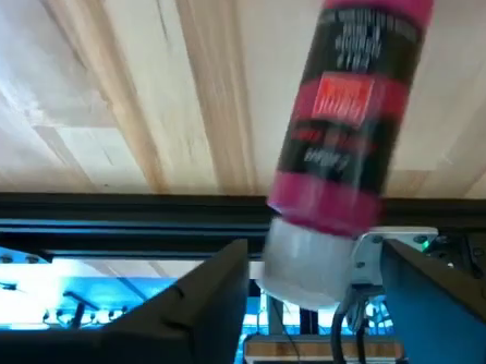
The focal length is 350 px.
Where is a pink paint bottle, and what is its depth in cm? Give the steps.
Pixel: (324, 197)
Opposite edges: (288, 129), (390, 155)
Size in the image = sqrt((390 - 288)**2 + (155 - 129)**2) = 105 px
Actual size ~ 3.2 cm
Depth = focal length * actual size / size in the image = 350 * 3.2 / 105 = 10.7 cm
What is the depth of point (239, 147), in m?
0.196
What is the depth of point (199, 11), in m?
0.126
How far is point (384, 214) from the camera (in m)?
0.237
